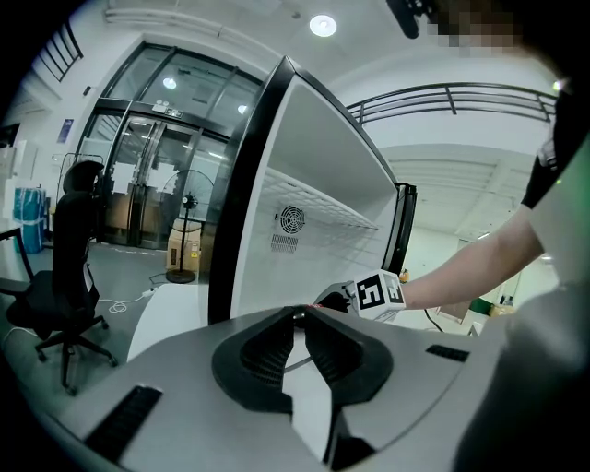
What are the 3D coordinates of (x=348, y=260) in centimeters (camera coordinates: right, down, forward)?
(16.4, 7.6, 42.5)

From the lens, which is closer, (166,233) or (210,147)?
(166,233)

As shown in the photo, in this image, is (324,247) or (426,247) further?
(426,247)

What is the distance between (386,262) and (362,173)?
9.75 inches

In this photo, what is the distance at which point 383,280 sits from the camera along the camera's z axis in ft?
0.69

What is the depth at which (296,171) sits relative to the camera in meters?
0.34

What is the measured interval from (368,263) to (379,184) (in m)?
0.22

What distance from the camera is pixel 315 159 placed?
27.4cm

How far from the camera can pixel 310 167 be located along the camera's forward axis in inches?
12.33

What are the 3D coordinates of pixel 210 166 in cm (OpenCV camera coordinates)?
(-176.8, -145.4, 242.4)

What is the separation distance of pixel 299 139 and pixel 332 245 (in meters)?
0.35

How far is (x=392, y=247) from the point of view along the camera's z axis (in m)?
0.34

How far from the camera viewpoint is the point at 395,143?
1.37 meters

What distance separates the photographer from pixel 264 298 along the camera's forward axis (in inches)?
15.61

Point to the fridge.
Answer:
(313,203)

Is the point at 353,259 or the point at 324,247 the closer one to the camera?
the point at 353,259

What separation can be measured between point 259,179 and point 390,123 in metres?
2.41

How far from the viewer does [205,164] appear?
2.35 metres
